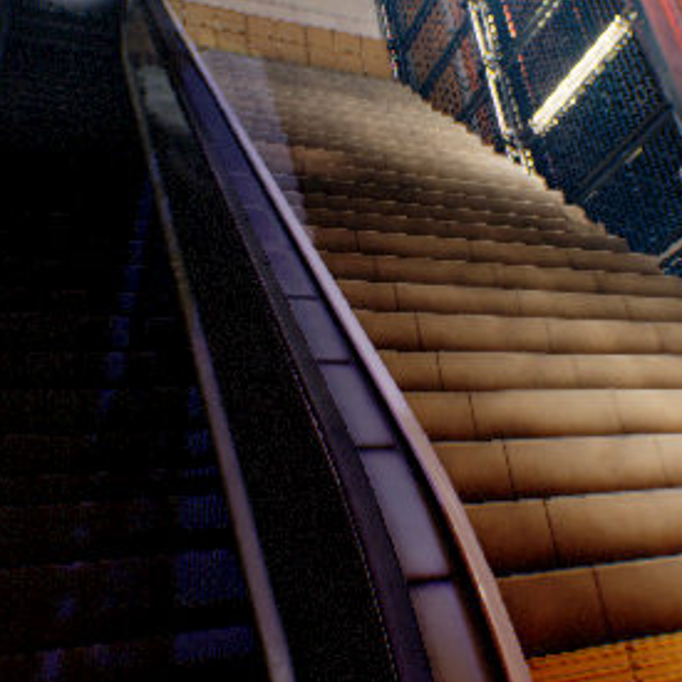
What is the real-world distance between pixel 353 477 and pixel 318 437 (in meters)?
0.28

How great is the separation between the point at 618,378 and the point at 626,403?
466mm

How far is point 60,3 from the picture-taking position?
11.5 m

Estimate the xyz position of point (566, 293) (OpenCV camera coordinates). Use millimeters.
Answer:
(1786, -386, 6080)

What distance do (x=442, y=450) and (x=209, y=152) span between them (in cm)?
251

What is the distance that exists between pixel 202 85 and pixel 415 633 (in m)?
5.76

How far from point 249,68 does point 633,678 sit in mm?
9808

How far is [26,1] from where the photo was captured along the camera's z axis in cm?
1129

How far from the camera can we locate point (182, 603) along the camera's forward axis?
3571 mm

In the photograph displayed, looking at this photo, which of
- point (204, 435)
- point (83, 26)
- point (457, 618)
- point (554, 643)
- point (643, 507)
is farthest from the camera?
point (83, 26)

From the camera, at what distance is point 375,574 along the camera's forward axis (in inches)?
94.2

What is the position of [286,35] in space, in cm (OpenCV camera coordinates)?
(-87, -508, 1276)

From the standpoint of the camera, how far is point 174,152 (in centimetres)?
639

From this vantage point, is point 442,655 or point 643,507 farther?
point 643,507

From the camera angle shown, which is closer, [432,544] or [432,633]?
[432,633]

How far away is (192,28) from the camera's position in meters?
12.1

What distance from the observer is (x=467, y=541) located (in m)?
2.61

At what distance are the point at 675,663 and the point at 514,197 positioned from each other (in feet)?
19.0

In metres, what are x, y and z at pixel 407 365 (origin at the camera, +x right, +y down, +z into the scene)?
(0.42, 0.13, 4.81)

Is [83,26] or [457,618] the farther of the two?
[83,26]

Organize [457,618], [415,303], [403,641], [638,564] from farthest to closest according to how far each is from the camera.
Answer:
1. [415,303]
2. [638,564]
3. [457,618]
4. [403,641]

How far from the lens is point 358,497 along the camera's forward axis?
2590 millimetres

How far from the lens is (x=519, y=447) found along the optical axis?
166 inches
